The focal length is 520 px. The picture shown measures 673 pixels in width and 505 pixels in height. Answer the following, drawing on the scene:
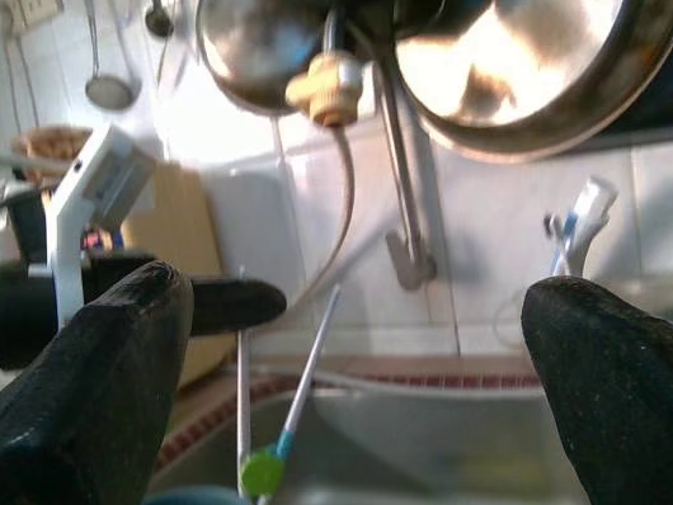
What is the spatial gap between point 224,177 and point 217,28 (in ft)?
0.749

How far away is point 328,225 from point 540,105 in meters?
0.293

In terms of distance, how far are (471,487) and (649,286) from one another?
27.0 centimetres

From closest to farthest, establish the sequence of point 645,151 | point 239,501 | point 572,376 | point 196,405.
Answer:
point 572,376
point 239,501
point 645,151
point 196,405

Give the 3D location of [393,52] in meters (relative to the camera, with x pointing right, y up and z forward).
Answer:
(0.058, 0.207, 0.535)

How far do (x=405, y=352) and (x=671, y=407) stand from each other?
591 mm

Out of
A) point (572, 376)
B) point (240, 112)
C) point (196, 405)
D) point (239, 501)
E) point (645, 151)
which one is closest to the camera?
point (572, 376)

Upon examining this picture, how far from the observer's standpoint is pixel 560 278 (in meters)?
0.098

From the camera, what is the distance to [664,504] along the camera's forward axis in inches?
2.54

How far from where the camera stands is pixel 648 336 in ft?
0.238

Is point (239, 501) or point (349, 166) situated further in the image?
point (349, 166)

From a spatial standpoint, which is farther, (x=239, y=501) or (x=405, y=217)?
(x=405, y=217)

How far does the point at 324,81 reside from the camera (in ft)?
1.317

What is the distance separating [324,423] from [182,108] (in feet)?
1.558

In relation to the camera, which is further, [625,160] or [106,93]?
[106,93]

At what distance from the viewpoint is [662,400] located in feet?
0.212

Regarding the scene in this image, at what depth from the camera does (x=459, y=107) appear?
50.2 cm

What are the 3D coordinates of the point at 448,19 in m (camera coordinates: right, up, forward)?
(0.105, 0.220, 0.488)

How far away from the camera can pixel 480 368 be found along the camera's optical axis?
564mm

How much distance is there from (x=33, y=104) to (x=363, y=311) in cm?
66.8

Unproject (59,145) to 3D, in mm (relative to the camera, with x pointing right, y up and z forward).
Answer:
(-371, 143, 668)

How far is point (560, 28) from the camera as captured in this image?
1.420 feet

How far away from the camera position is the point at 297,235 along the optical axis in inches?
26.79
